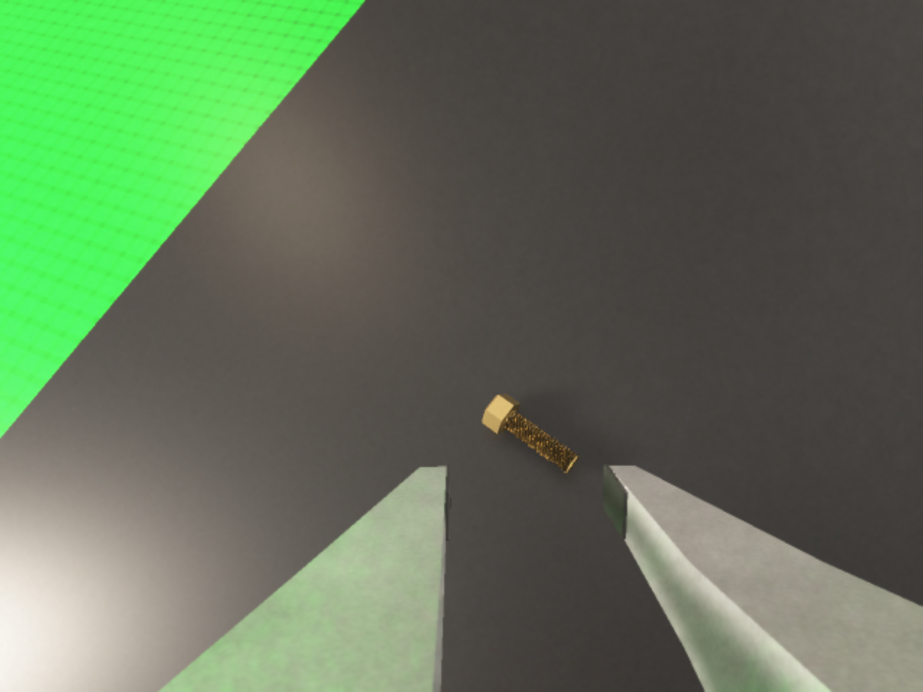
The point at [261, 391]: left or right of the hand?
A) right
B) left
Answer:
B
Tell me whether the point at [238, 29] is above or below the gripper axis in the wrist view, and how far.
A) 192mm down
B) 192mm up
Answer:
B
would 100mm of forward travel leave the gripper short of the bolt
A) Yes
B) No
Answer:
B
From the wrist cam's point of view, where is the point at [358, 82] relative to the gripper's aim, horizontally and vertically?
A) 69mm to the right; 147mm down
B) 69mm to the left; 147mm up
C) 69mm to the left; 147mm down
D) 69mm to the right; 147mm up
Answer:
B
